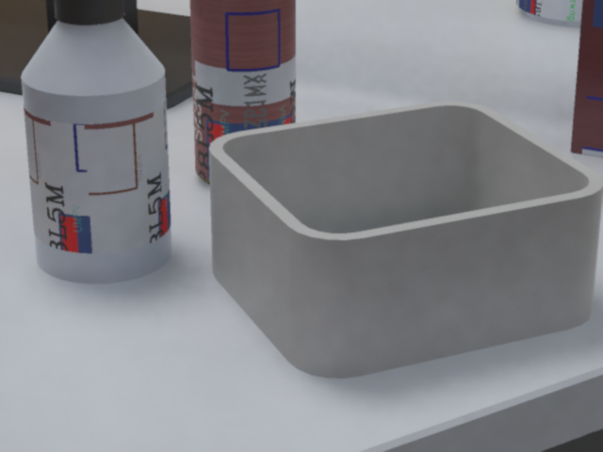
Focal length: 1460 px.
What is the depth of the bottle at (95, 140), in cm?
64.7
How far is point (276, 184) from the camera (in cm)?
67.3
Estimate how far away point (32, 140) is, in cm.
64.2
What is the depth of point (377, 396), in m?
0.57
